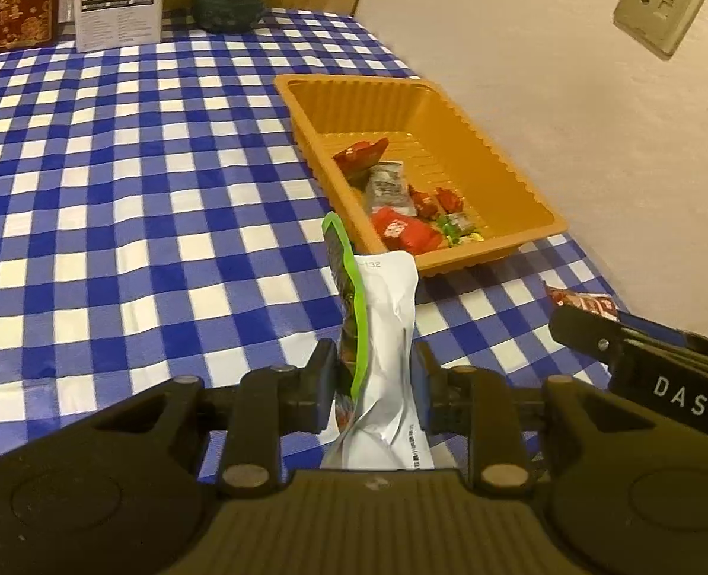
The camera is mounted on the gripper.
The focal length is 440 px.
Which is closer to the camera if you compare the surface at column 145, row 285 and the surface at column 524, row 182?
the surface at column 145, row 285
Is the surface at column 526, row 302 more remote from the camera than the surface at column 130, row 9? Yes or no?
no
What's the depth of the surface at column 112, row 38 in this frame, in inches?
19.4 inches
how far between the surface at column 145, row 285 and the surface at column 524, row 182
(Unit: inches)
14.3 inches
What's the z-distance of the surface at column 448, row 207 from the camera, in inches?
17.3 inches
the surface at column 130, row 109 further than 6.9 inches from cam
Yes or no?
yes
